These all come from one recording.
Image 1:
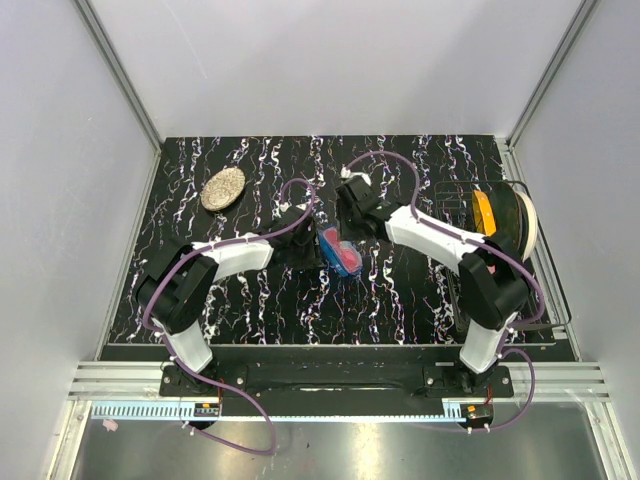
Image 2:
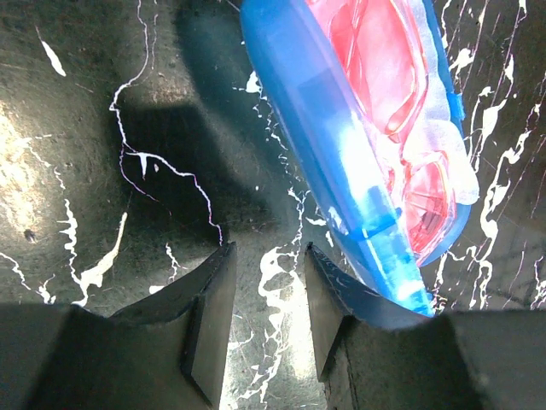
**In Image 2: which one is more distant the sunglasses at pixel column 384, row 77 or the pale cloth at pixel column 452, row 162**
the pale cloth

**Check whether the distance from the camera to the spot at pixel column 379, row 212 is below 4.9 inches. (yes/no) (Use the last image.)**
yes

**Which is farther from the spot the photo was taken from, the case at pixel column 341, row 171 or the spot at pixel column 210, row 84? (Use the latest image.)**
the spot at pixel column 210, row 84

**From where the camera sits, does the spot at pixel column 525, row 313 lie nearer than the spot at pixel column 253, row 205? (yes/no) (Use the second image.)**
yes

